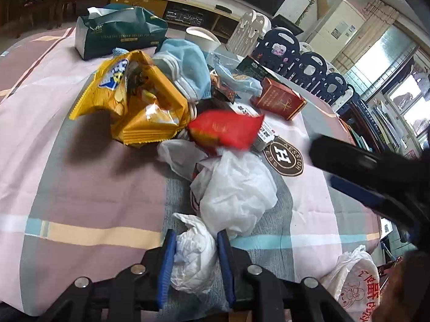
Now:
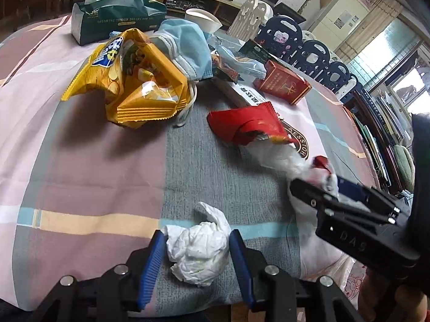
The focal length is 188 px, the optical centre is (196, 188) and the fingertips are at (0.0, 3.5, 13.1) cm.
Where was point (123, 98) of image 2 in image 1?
[128, 120]
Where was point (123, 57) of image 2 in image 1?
[128, 78]
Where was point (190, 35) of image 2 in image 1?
[191, 57]
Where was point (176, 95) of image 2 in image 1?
[177, 117]
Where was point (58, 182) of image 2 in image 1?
[65, 196]
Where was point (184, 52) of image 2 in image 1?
[185, 73]
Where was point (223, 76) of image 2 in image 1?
[221, 96]
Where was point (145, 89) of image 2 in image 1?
[149, 111]
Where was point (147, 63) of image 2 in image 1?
[151, 85]
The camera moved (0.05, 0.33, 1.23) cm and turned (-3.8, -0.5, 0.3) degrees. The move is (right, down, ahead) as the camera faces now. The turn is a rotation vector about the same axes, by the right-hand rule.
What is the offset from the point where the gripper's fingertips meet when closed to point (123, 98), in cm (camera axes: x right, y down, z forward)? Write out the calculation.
Same point in image 1: (128, 120)
Lens distortion: too large to triangulate
Depth by eye ≈ 13.1 cm
Right of the camera ≈ -5.8 cm
Down from the camera ≈ -7.2 cm
From the fingertips = (right, down, depth) − fingertips = (-5.8, -7.2, 13.1) − (0.0, 3.5, 13.1) = (-5.8, -10.7, 0.0) cm
Would closing now pinch that exact spot? no
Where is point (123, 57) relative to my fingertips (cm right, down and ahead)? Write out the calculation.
Same point in image 1: (128, 78)
Lens distortion: too large to triangulate
Depth by eye ≈ 12.5 cm
Right of the camera ≈ -6.3 cm
Down from the camera ≈ -11.4 cm
From the fingertips = (right, down, depth) − fingertips = (-6.3, -11.4, 12.5) − (0.0, 3.5, 13.1) = (-6.3, -14.9, -0.6) cm
Would closing now pinch that exact spot? no
